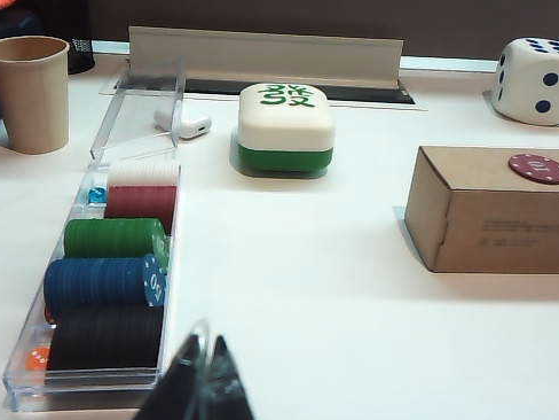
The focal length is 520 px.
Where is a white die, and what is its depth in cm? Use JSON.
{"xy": [541, 75], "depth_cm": 57.5}
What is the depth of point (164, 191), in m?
0.37
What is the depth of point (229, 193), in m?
0.44
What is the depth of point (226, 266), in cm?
35.8
